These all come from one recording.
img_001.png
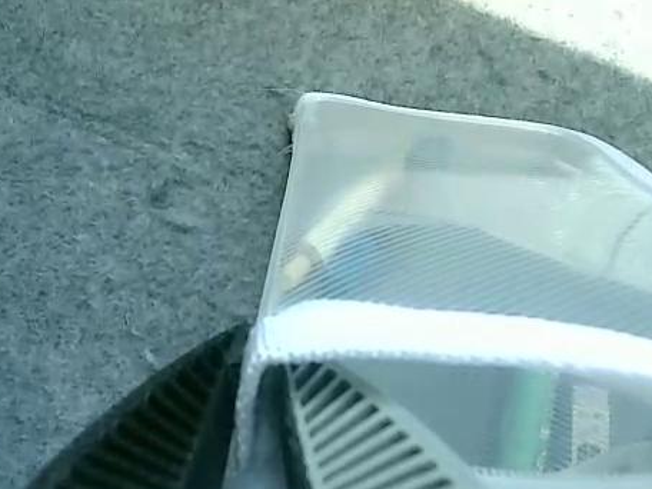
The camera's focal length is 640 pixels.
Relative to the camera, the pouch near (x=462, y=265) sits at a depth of 0.274 m.
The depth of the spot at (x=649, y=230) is 0.287 m.
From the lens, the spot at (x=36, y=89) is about 0.279 m away.
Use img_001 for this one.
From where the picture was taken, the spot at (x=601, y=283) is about 0.279 m away.
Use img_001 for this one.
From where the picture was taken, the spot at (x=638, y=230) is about 0.287 m away.
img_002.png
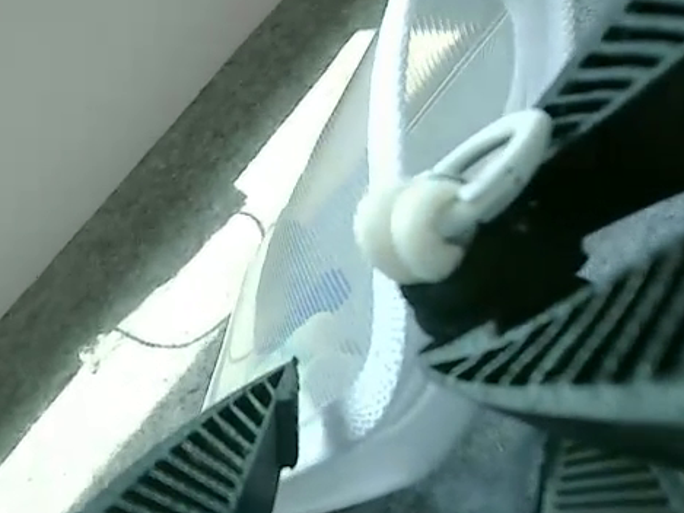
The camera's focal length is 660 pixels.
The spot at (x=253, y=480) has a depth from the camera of 0.101 m.
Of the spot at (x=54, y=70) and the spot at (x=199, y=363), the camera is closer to the spot at (x=199, y=363).
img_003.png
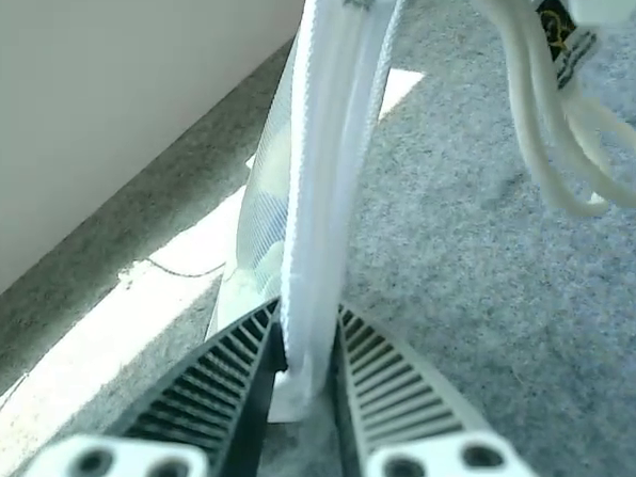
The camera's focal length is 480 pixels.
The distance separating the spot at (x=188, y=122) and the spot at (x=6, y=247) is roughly 0.199 m.
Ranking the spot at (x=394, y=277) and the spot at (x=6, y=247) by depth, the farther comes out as the spot at (x=6, y=247).
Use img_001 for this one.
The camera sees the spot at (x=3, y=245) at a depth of 0.267 m.
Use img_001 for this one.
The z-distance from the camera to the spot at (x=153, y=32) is 0.289 m.
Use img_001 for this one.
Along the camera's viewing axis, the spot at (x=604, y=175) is 0.296 m out.
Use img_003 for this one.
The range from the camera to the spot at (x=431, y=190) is 0.303 m.
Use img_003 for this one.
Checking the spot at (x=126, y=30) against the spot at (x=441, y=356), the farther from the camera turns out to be the spot at (x=126, y=30).
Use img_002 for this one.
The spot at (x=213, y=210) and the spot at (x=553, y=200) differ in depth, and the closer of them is the spot at (x=553, y=200).
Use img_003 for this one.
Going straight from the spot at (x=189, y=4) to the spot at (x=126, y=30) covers 0.064 m.
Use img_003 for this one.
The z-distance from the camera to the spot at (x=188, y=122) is 0.482 m.
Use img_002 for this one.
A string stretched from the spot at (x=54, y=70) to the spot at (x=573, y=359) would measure 0.440 m.
